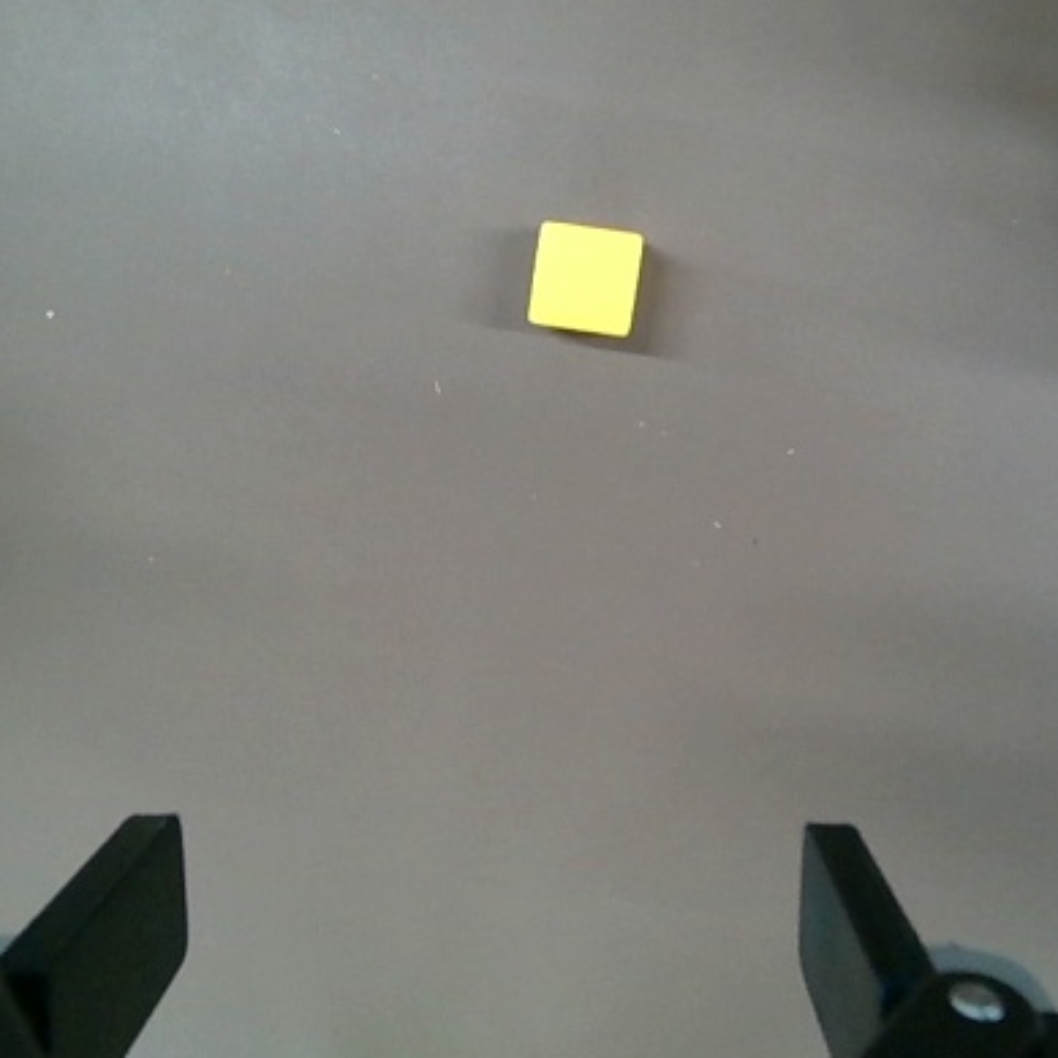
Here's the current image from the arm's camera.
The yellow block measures 49 millimetres across.
